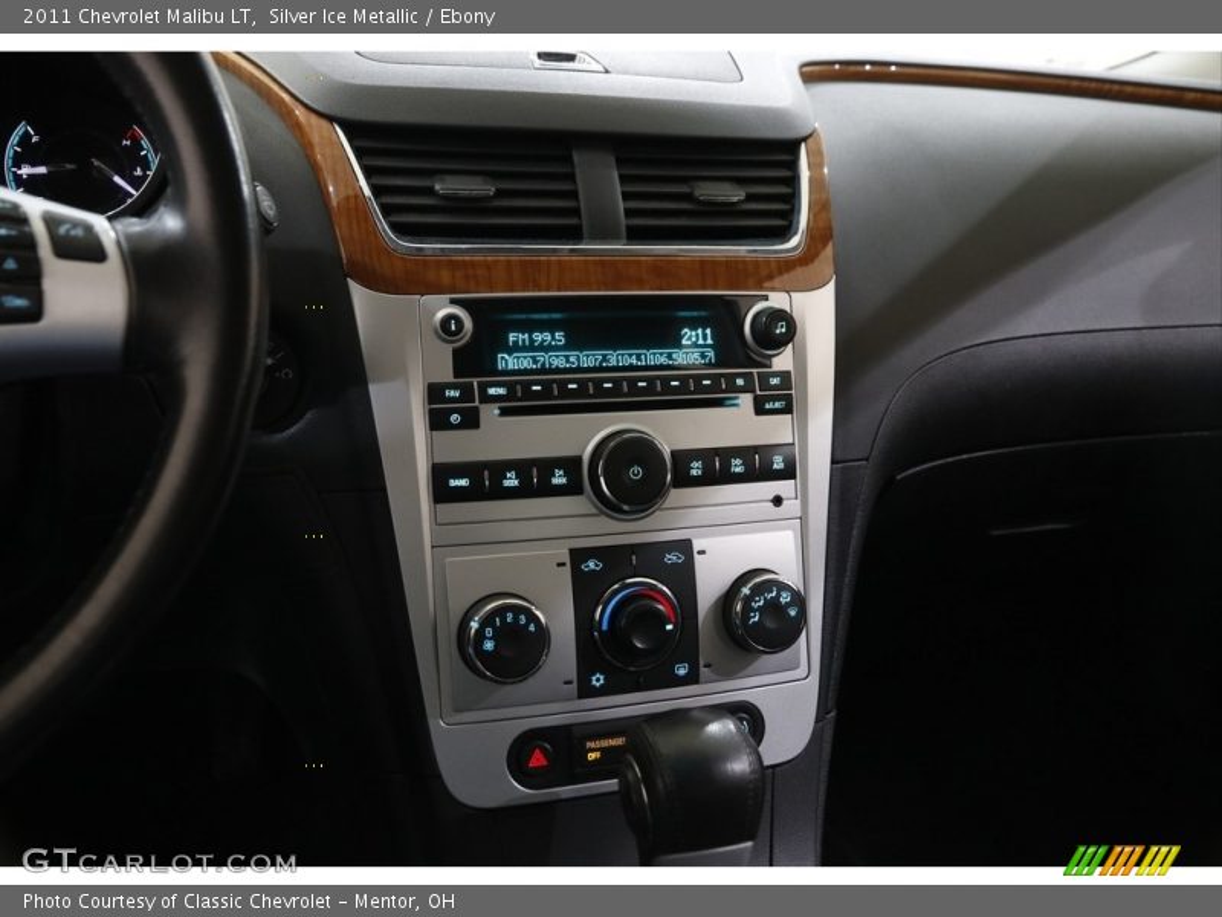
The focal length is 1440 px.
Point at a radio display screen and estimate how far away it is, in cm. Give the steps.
Location: (601, 336)
Opposite edges: (454, 352), (741, 330)
Apparent size = sqrt((741 - 454)^2 + (352 - 330)^2) = 288 px
True size: about 14.7 cm
Distance = focal length * true size / apparent size = 1440 * 14.7 / 288 = 73.5 cm
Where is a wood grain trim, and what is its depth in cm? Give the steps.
Location: (526, 269)
Opposite edges: (219, 63), (824, 283)
Apparent size = sqrt((824 - 219)^2 + (283 - 63)^2) = 644 px
True size: about 32.2 cm
Distance = focal length * true size / apparent size = 1440 * 32.2 / 644 = 72.0 cm
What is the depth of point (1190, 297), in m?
0.886
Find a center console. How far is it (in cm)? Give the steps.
Location: (604, 517)
Opposite edges: (590, 792), (613, 297)
Apparent size = sqrt((613 - 590)^2 + (792 - 297)^2) = 496 px
True size: about 25.4 cm
Distance = focal length * true size / apparent size = 1440 * 25.4 / 496 = 73.7 cm
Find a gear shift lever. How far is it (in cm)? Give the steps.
Location: (692, 789)
Opposite edges: (680, 711), (704, 865)
Apparent size = sqrt((704 - 680)^2 + (865 - 711)^2) = 156 px
True size: about 7.3 cm
Distance = focal length * true size / apparent size = 1440 * 7.3 / 156 = 67.4 cm
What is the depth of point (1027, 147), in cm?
84.6
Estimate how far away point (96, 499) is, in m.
0.721
